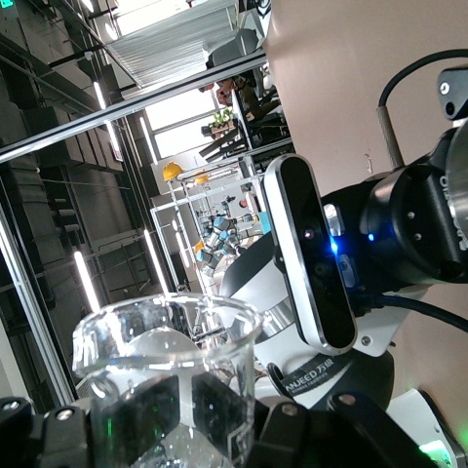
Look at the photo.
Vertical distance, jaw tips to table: 289 mm
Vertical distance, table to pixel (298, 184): 214 mm
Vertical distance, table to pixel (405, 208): 172 mm
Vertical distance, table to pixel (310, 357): 233 mm
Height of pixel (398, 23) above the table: 0 mm
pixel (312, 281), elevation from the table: 223 mm
